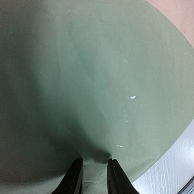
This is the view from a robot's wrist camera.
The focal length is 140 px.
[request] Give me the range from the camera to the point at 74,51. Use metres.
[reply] It's 0.091 m away.
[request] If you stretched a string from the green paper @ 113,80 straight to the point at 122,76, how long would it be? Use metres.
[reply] roughly 0.009 m
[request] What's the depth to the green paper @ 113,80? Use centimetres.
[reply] About 10.5 cm.
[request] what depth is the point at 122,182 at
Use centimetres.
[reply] That's 6.3 cm.
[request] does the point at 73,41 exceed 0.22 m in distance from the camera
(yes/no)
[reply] No.
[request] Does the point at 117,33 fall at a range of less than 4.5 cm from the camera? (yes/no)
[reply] No.
